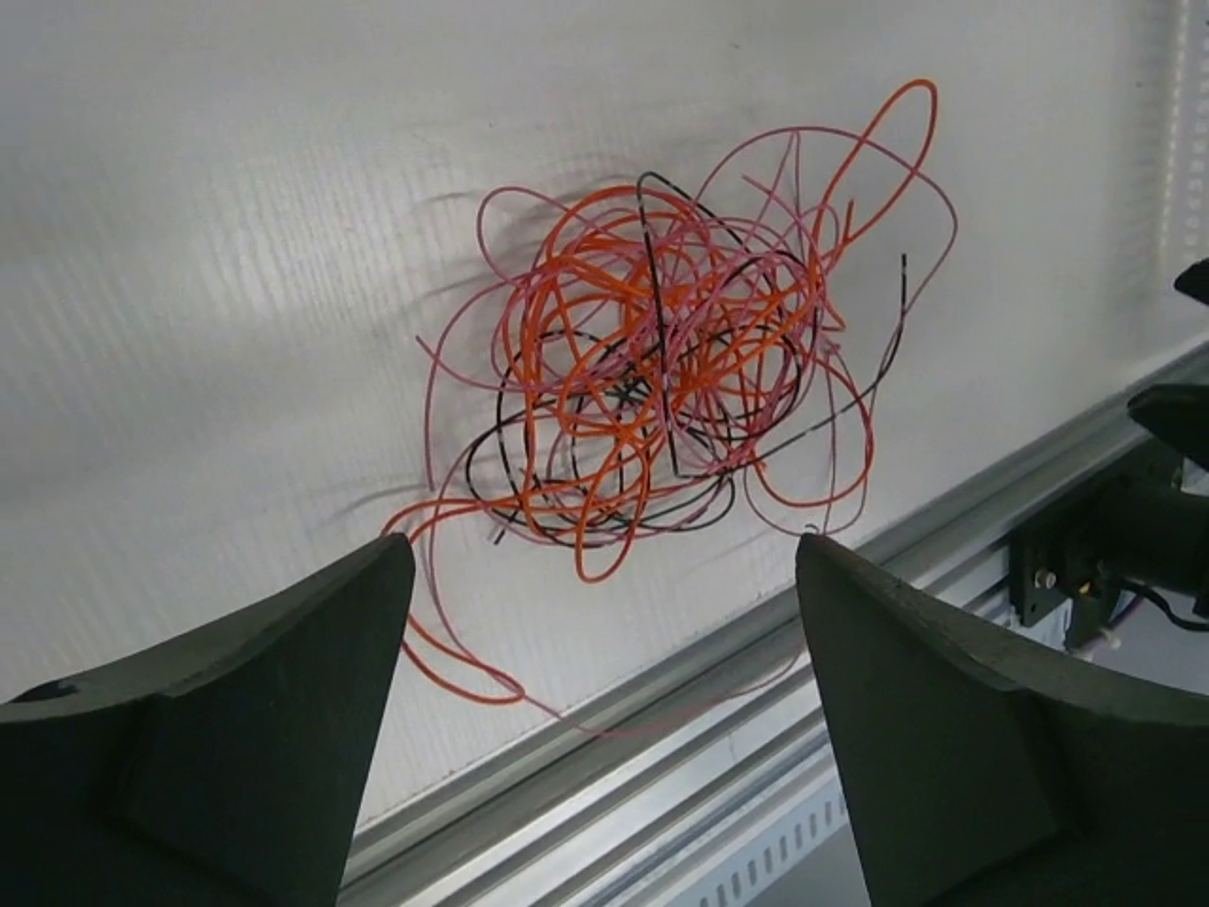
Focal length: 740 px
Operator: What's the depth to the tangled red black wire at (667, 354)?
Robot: approximately 25.8 cm
